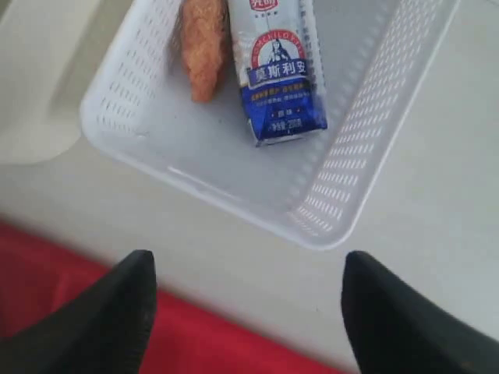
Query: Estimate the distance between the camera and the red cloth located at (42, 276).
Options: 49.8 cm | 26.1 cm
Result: 26.1 cm
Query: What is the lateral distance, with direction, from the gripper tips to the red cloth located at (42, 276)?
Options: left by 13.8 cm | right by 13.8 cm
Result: left by 13.8 cm
